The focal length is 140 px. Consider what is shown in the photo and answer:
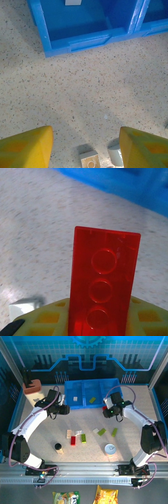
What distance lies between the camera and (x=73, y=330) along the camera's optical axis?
2.34 inches

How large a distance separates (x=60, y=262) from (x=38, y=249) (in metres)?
0.040

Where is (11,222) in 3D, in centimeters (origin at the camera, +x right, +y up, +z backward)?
(-11.5, 4.7, -22.5)

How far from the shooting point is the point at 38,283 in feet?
0.693

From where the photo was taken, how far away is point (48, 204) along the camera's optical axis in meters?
0.217

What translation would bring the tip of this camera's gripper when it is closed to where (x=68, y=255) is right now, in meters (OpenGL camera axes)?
(-0.031, 0.030, -0.114)

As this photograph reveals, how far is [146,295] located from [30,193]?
234mm

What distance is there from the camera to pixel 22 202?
0.224 metres

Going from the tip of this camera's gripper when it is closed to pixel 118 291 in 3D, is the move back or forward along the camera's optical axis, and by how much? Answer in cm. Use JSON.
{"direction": "back", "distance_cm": 2.6}

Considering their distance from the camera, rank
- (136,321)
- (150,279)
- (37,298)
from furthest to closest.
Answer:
(37,298) > (150,279) > (136,321)

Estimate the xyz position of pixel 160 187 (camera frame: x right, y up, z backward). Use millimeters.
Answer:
(76, 64, -130)

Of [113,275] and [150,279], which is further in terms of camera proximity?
[150,279]

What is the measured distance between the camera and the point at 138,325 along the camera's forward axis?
5.6 centimetres

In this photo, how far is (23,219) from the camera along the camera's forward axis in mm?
222

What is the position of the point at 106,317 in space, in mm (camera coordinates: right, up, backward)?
(11, -33, -68)

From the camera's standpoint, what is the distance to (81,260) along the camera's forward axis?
2.60 inches

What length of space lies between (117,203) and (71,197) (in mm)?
70

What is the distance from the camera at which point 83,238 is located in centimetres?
6.4

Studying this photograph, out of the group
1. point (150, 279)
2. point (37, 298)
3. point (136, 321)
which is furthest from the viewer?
point (37, 298)

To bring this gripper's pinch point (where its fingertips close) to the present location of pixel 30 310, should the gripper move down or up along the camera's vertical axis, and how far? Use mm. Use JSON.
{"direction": "down", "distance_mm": 46}

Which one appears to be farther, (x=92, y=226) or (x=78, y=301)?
(x=92, y=226)

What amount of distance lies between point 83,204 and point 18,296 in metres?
0.172

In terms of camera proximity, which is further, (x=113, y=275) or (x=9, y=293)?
(x=9, y=293)

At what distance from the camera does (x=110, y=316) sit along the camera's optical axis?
0.223 ft

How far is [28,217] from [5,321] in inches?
6.46

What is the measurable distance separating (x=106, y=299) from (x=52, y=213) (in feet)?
0.589

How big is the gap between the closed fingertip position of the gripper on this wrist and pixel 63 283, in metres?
0.120
